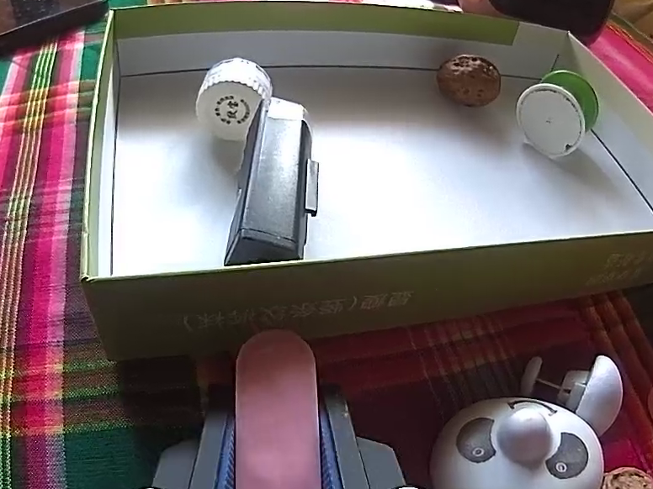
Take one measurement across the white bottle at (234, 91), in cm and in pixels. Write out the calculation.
Actual size ≈ 3.0 cm
Endpoints: (211, 132), (252, 61)
Apparent size = √((252 - 211)² + (132 - 61)²) = 82 px
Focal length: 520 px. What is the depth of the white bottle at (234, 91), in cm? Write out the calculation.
Depth = focal length · actual size / apparent size = 520 · 3.0 / 82 = 19.0 cm
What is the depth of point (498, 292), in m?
0.14
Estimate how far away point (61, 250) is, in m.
0.16
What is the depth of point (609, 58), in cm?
32.0
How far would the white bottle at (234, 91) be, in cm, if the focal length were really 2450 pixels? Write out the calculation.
Depth = focal length · actual size / apparent size = 2450 · 3.0 / 82 = 89.6 cm
